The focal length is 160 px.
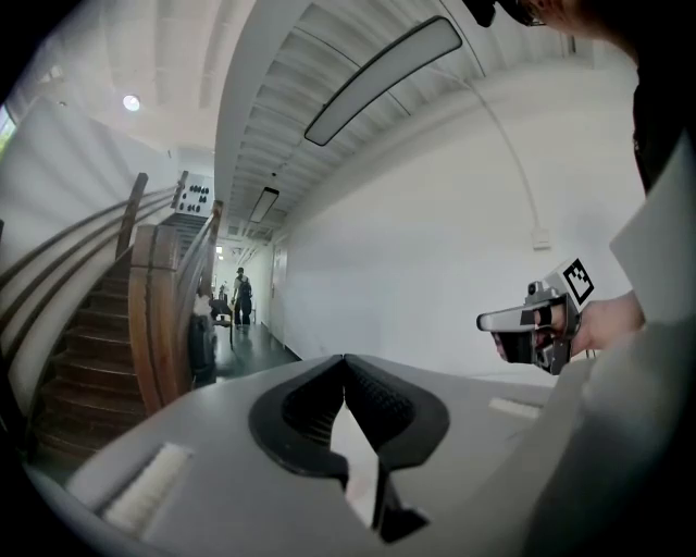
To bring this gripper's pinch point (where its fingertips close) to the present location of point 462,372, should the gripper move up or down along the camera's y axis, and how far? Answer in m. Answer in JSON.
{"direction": "down", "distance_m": 0.484}

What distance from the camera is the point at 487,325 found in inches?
7.02

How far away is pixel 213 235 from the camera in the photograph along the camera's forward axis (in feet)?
6.910

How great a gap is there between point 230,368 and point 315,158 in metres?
2.909

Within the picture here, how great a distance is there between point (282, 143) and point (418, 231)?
1696 mm

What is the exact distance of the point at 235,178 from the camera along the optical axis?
1.963 metres

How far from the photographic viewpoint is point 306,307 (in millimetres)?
2184

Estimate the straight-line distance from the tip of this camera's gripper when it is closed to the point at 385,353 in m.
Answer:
1.190

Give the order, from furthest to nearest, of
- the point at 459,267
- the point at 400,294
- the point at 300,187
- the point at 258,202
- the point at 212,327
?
the point at 300,187 > the point at 258,202 > the point at 212,327 > the point at 400,294 > the point at 459,267

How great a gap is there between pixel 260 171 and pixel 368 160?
148.3cm

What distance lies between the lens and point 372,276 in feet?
4.296

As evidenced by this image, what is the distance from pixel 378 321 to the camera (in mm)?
1215

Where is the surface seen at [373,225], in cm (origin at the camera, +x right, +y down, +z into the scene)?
(24.2, -42.3, 133.8)

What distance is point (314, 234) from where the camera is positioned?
2155 millimetres

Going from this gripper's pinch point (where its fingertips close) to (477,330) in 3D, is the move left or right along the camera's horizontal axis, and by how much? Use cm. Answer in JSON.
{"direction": "right", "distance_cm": 68.7}

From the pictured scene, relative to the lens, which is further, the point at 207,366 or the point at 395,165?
the point at 207,366

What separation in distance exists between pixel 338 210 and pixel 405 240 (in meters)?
0.960

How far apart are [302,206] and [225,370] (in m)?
2.729

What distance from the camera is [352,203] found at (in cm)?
157.0

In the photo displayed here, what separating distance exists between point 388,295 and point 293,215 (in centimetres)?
255.3

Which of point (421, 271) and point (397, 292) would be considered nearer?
point (421, 271)

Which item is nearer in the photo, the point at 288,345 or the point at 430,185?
the point at 430,185

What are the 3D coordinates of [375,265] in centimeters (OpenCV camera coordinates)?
(24.6, -7.8, 129.1)

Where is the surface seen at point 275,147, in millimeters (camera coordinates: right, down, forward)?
(-782, -1453, 1492)

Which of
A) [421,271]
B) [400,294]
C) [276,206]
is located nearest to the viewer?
[421,271]

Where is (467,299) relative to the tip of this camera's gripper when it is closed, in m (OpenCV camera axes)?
(0.651, 0.077, 0.650)

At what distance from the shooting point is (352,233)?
1.540 m
